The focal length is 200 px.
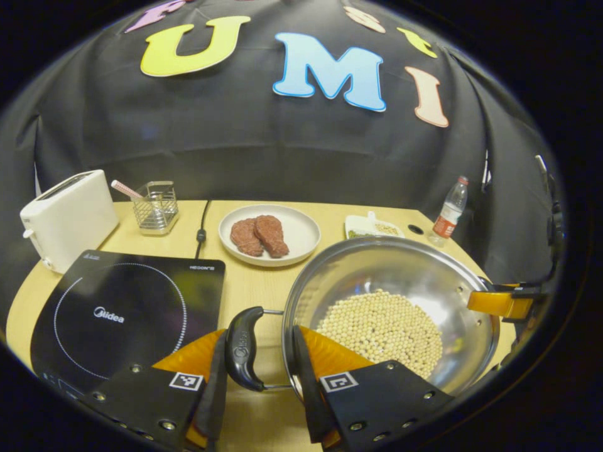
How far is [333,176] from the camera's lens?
2.165 feet

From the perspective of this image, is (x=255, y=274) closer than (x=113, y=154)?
Yes

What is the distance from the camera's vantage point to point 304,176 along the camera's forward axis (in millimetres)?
637

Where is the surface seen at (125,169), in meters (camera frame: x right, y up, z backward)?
(-0.552, 0.217, -0.438)

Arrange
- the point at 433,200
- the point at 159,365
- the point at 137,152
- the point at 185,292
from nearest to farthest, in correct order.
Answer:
the point at 159,365, the point at 185,292, the point at 137,152, the point at 433,200

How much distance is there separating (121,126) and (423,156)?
110.7 cm

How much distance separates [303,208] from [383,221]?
25.4 cm

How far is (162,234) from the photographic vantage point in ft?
1.26

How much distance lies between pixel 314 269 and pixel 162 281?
201 millimetres

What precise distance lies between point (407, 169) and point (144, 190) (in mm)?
901

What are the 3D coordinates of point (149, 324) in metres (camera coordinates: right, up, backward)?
(-0.167, -0.131, -0.154)

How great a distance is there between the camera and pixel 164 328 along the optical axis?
15.9cm

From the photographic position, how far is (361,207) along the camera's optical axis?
2.288 ft

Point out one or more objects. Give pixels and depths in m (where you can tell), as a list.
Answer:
- black induction cooktop (126, 314): 0.150 m
- steel pot (396, 270): 0.279 m
- white toaster (70, 217)
- wire holder (156, 206)

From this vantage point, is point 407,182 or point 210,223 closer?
point 210,223

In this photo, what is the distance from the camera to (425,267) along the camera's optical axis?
269 mm

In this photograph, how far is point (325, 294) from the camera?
0.758 feet

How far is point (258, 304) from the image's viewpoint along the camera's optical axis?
285 mm
